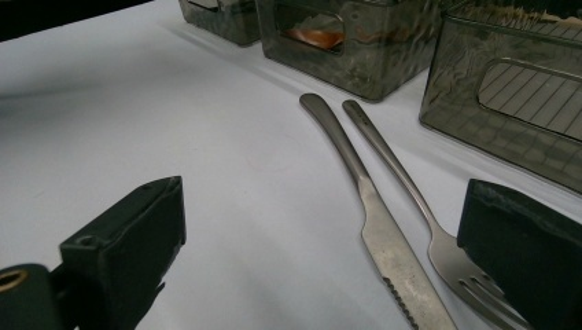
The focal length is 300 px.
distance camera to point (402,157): 19.6 centimetres.
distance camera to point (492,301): 12.7 centimetres.
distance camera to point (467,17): 19.2 centimetres.
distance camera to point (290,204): 17.8 centimetres.
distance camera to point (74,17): 49.1 centimetres.
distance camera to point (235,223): 17.3 centimetres.
